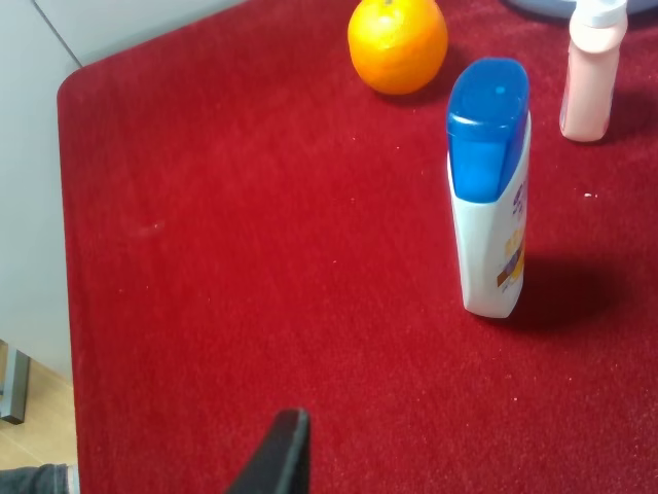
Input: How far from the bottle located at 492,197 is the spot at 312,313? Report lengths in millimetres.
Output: Approximately 157 mm
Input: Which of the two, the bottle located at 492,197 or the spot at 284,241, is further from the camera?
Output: The spot at 284,241
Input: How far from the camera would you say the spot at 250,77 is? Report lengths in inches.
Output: Approximately 20.5 in
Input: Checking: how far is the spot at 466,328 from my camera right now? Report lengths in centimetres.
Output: Approximately 36.1 cm
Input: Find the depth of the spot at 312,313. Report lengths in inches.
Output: Approximately 15.3 in
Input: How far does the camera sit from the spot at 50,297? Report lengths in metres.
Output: Approximately 0.858 m
